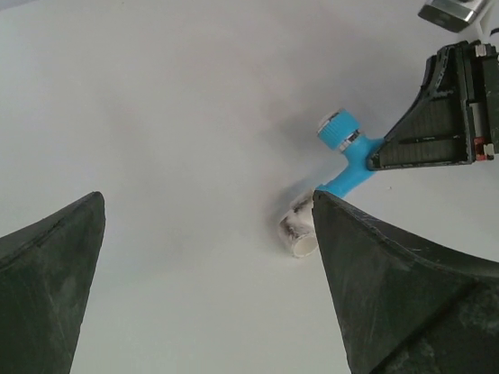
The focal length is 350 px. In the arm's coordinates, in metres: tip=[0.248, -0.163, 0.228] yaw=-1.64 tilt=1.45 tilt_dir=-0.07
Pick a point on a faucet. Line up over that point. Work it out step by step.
Faucet: pixel (347, 153)
Going straight down, the gripper lands at: (203, 303)
Gap right in the image ≈ 0.134 m
Gap up in the image ≈ 0.119 m
Image right, in the arm's axes = (cos(yaw), sin(yaw)) = (cos(-1.64), sin(-1.64)) = (-0.069, -0.998)
Image up, in the arm's axes = (-sin(yaw), cos(yaw)) = (0.998, -0.069)
Move = gap right · image right + gap up · image up = 0.134 · (-0.069, -0.998) + 0.119 · (0.998, -0.069) = (0.110, -0.142) m
Goal = tip + move = (0.248, -0.163) + (0.110, -0.142) = (0.358, -0.305) m
Distance to move = √(0.110² + (-0.142)²) = 0.180 m
Already lined up (within 0.02 m)? 0.180 ≥ 0.02, so no
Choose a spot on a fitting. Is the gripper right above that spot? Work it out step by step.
Fitting: pixel (301, 225)
Going straight down, the gripper lands at: (203, 303)
Gap right in the image ≈ 0.096 m
Gap up in the image ≈ 0.067 m
Image right, in the arm's axes = (cos(yaw), sin(yaw)) = (cos(-1.64), sin(-1.64)) = (-0.069, -0.998)
Image up, in the arm's axes = (-sin(yaw), cos(yaw)) = (0.998, -0.069)
Move = gap right · image right + gap up · image up = 0.096 · (-0.069, -0.998) + 0.067 · (0.998, -0.069) = (0.060, -0.100) m
Goal = tip + move = (0.248, -0.163) + (0.060, -0.100) = (0.308, -0.263) m
Distance to move = √(0.060² + (-0.100)²) = 0.117 m
Lined up (within 0.02 m)? 0.117 ≥ 0.02, so no
